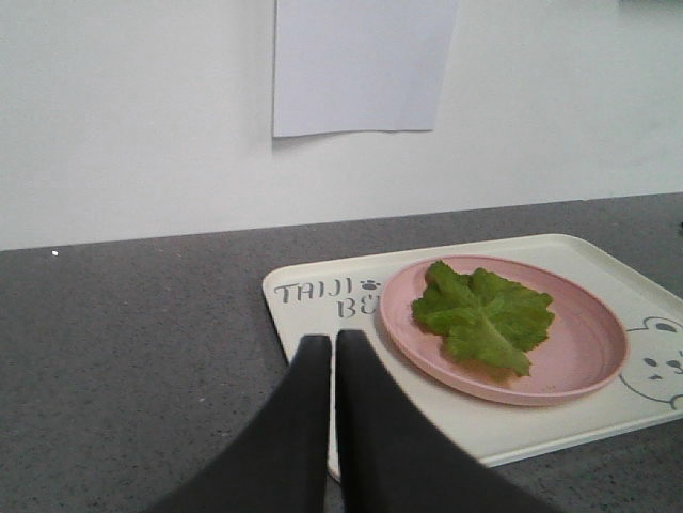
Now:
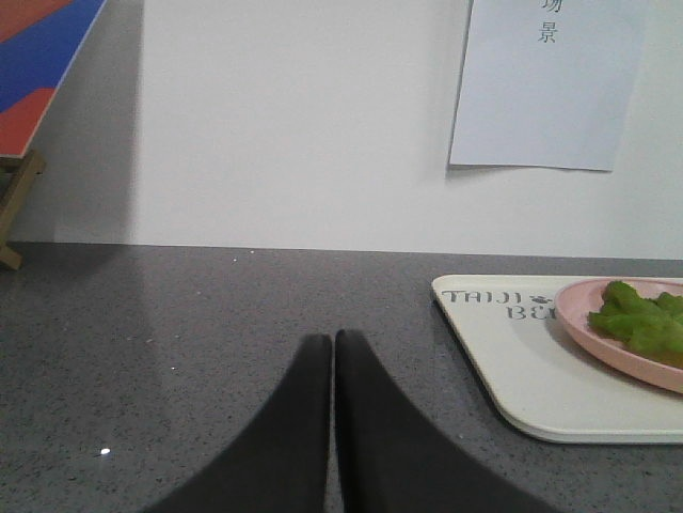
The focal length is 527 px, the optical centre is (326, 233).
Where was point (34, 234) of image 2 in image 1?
out of view
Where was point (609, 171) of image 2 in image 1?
[431, 130]
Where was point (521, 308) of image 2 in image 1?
[351, 300]
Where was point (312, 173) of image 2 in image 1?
[115, 157]
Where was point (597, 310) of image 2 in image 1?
[420, 295]
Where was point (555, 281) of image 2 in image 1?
[385, 259]
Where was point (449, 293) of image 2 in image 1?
[282, 289]
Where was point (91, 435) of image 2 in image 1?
out of view
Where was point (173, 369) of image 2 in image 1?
out of view
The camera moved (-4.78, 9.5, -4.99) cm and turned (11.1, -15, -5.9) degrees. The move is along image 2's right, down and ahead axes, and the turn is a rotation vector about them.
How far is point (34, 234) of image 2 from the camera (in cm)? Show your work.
Same point in image 1: out of view, so can't triangulate
Depth by eye ~ 69.5 cm
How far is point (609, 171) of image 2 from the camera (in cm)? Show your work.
Same point in image 1: (431, 130)
Lens distortion: small
With the camera's turn undone = (431, 130) rotated by (-11.1, 15, 5.9) degrees = (589, 249)
Disparity in y = 249 - 171 = 78 px
Pixels from centre = 249 - 233 = 16 px
Depth = (focal length * move down - pixels from centre * move ahead) / disparity = (527 * 9.5 - 16 * (-4.99)) / 78 = (5006.5 - (-79.84)) / 78 = 5086.34 / 78 = 65.2 cm
